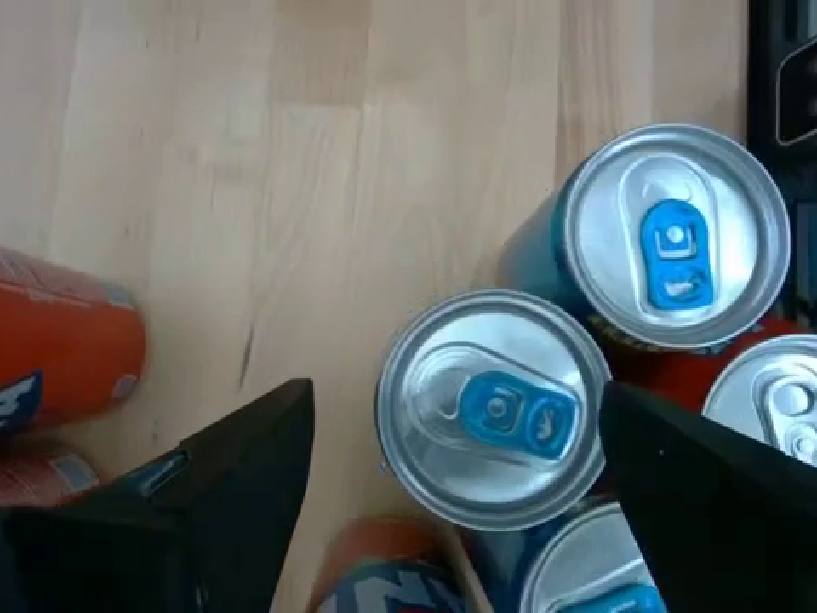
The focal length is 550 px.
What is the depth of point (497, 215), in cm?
25.8
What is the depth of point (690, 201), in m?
0.124
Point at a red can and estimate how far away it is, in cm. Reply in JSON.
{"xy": [678, 375], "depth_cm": 14.1}
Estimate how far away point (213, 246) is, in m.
0.254
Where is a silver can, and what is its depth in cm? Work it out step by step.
Pixel: (651, 247)
Edges: (564, 185), (777, 292)
Size in the image = √((777 - 564)² + (292 - 185)²) = 238 px
Physical size ≈ 5.2 cm
Distance = focal length · physical size / size in the image = 550 · 5.2 / 238 = 12.0 cm
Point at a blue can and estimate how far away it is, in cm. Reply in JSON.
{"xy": [560, 567], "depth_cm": 11.7}
